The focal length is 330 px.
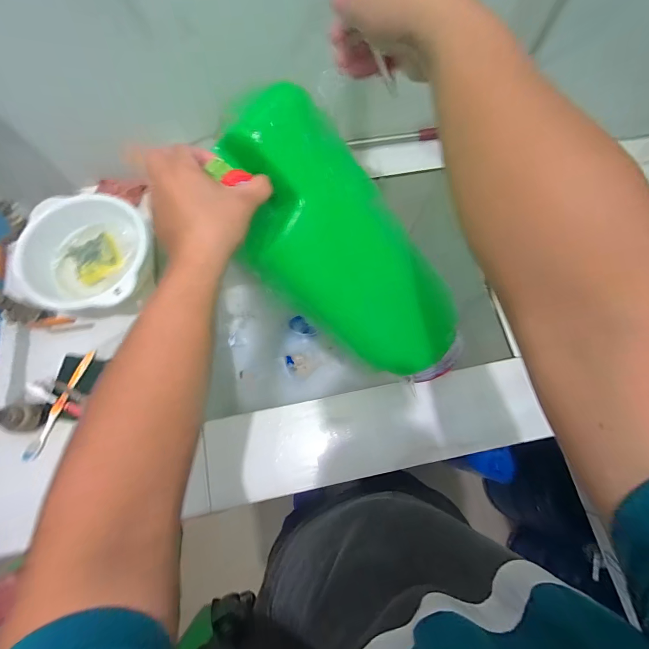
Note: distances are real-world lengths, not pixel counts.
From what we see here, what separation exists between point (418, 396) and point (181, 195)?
44.1 cm

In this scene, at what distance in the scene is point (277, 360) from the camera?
0.953 meters

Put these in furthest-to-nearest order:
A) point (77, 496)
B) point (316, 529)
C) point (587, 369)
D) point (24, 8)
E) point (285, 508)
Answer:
point (285, 508) > point (24, 8) > point (316, 529) > point (77, 496) > point (587, 369)

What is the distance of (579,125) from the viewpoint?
7.22 inches

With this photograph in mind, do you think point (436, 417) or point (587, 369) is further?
point (436, 417)

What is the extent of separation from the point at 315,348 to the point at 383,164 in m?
0.515

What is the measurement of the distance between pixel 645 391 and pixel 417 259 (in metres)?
0.300

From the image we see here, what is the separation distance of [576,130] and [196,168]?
0.952 feet

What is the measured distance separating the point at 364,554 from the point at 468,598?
10.9 centimetres

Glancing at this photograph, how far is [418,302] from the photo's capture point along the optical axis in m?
0.442

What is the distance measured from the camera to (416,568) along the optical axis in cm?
30.5

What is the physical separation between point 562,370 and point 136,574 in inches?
11.53

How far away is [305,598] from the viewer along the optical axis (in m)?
0.316

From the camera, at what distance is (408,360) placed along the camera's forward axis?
478 millimetres

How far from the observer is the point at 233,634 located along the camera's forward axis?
368mm

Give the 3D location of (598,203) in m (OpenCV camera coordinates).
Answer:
(0.142, -0.063, 0.171)

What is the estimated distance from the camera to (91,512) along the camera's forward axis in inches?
8.49

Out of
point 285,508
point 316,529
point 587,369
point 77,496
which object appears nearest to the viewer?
point 587,369

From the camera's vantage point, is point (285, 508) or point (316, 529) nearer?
point (316, 529)

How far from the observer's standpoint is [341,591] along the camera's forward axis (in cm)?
31.5

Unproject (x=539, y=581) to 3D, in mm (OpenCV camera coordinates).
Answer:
(140, 167, 214)

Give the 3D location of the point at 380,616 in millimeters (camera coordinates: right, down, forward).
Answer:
(47, 248, 280)

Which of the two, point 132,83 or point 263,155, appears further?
point 132,83
